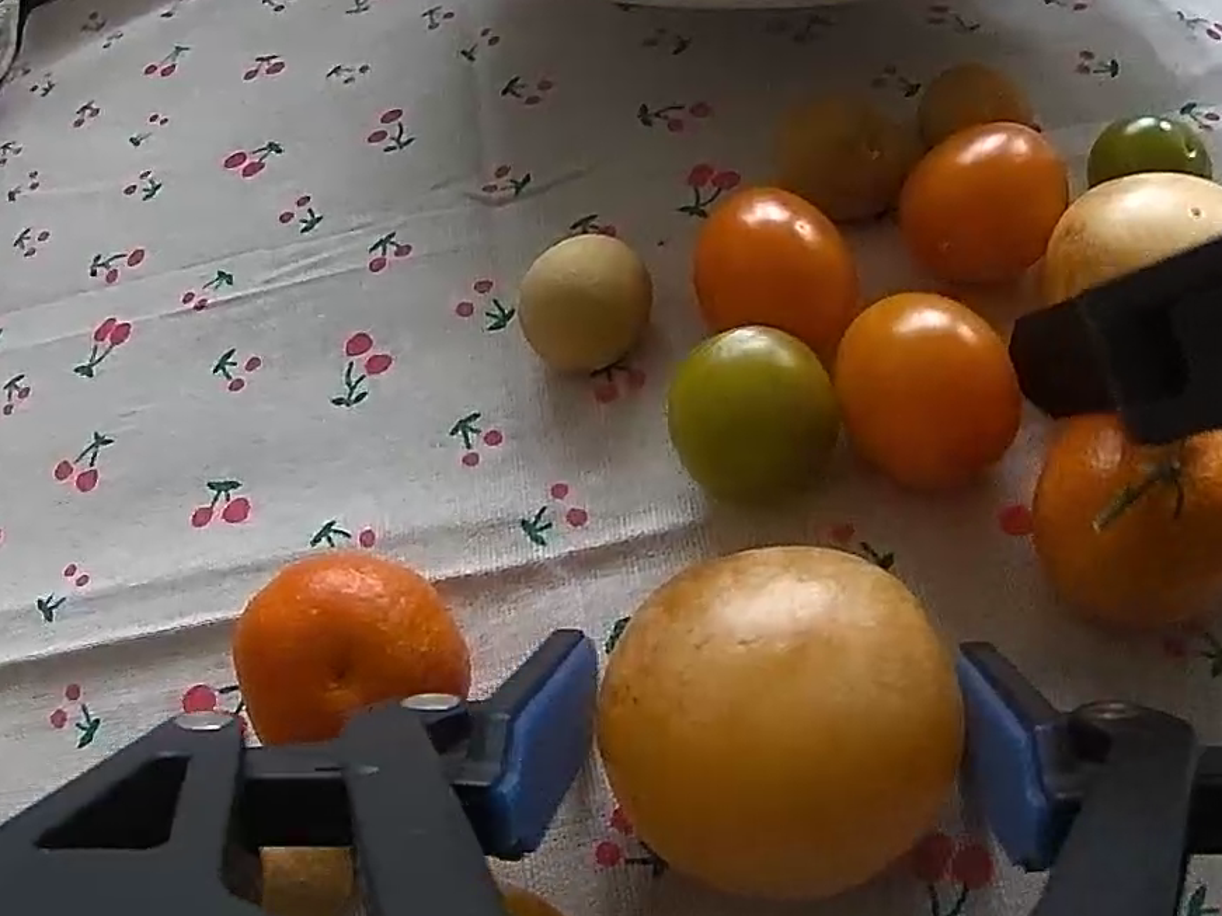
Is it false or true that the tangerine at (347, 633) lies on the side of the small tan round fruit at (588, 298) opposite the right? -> true
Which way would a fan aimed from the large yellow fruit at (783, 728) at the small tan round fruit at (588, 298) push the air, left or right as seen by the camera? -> left
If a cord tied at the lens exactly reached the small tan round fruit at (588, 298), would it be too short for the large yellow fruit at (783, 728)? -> no
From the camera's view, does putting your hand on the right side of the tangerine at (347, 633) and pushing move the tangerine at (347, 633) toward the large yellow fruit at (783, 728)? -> no
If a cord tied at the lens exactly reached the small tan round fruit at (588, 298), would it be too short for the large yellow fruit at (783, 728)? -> no
